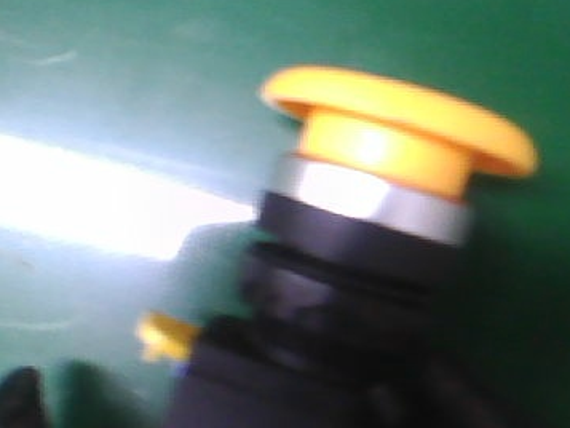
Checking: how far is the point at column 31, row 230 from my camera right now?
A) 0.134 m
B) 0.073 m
A

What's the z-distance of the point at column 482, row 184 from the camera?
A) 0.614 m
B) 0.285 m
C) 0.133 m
C

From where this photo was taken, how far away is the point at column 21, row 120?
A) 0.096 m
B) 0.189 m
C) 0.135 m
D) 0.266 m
C

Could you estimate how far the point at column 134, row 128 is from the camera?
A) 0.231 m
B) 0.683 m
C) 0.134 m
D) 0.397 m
C

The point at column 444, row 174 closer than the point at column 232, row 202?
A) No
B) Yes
B

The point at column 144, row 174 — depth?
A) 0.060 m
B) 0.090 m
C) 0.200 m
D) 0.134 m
D

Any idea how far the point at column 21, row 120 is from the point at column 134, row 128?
0.020 m.

